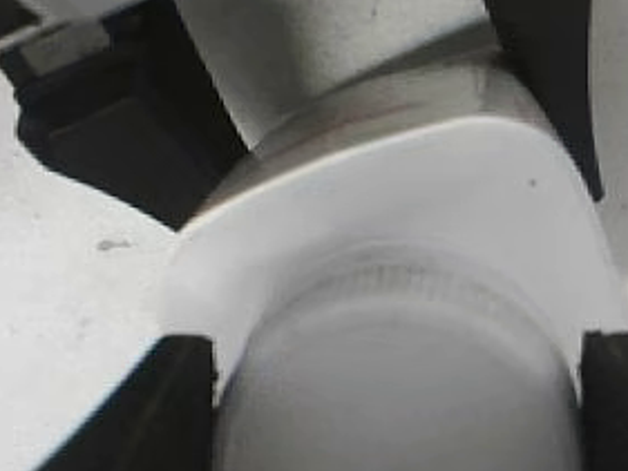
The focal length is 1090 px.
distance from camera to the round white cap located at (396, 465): 10.5 centimeters.
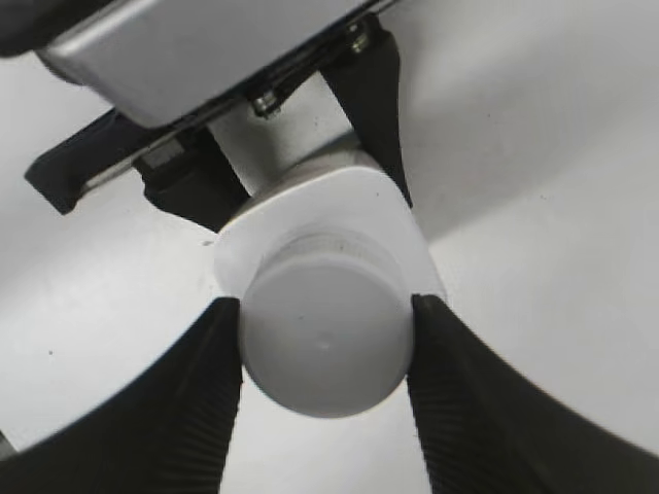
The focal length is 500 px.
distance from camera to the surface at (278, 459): 26.8 centimeters.
